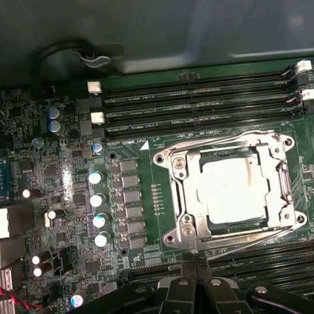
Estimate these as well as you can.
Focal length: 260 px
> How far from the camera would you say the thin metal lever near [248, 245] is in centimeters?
Approx. 17.4 centimetres.
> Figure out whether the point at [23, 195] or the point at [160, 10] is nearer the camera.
The point at [160, 10].
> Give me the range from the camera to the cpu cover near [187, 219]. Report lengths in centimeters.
Approx. 17.5 centimetres.
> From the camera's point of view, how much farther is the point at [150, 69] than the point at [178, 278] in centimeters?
Approx. 7.8 centimetres.
